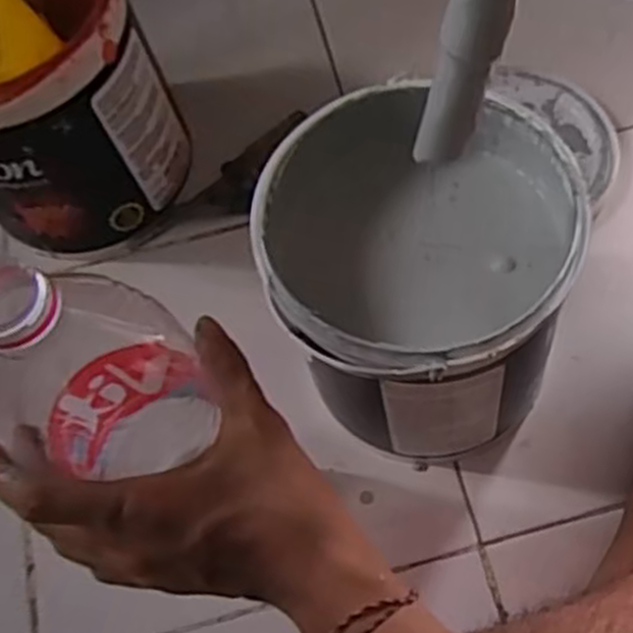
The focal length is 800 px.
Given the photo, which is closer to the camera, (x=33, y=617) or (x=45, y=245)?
(x=33, y=617)

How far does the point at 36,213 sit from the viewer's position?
0.62m

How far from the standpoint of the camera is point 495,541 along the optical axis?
51.9 centimetres

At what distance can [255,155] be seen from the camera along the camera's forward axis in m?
0.66

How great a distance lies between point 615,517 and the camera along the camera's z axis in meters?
0.50

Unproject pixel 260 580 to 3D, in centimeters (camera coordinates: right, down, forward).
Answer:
(-2.3, 11.2, 33.5)

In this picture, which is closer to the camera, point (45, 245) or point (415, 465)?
point (415, 465)

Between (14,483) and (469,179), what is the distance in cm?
31.3

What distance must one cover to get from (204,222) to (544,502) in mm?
345

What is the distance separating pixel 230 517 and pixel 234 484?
0.01 m

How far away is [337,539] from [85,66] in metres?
0.36

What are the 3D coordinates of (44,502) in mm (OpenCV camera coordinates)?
(-104, 72, 318)

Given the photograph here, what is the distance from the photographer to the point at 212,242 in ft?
2.15

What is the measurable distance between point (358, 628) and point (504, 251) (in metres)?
0.25

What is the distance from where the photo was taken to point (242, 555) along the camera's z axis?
0.33 metres

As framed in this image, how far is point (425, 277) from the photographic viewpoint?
1.531ft

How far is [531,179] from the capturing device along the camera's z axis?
1.581 feet

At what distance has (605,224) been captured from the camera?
602 mm

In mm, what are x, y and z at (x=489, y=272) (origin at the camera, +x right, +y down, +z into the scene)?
(103, -25, 466)

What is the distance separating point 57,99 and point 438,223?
9.97 inches

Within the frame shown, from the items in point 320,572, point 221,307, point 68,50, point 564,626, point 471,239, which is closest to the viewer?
point 320,572

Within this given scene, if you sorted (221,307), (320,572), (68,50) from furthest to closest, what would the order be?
(221,307)
(68,50)
(320,572)
